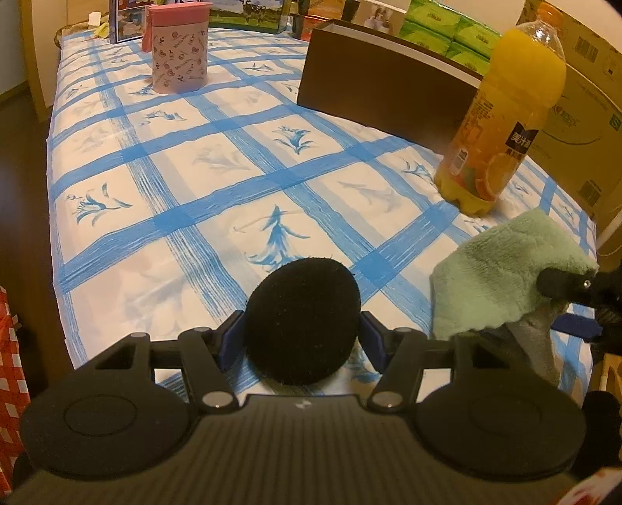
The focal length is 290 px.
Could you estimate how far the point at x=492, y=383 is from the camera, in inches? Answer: ~2.2in
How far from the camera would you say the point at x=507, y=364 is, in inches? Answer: ~2.5in
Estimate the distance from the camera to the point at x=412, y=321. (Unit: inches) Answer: ~7.7in
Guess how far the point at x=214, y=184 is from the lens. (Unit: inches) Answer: ~9.5in
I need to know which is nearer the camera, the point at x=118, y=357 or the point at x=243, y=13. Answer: The point at x=118, y=357
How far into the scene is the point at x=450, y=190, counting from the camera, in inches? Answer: ~12.0in
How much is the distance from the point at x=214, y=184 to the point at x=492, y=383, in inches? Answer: ~9.5in
